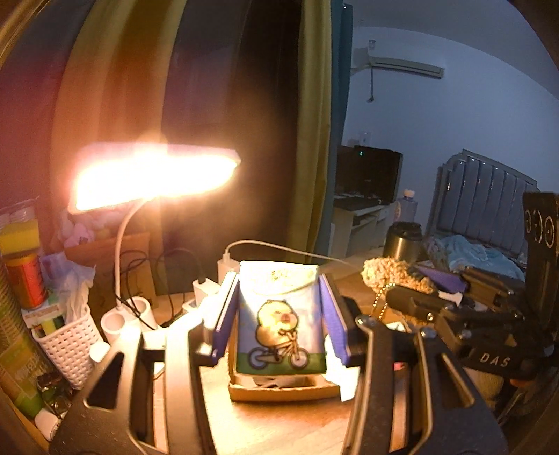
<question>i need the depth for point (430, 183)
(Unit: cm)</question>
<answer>Estimated at 167.2 cm.</answer>
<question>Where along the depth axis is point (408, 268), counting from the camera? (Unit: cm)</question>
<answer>About 14.8 cm from the camera.</answer>
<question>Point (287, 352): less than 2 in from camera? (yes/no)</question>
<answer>no</answer>
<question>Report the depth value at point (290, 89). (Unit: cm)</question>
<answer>That's 89.2 cm.</answer>
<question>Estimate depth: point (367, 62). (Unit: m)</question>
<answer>1.609 m.</answer>
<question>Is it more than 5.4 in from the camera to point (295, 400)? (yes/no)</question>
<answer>yes</answer>
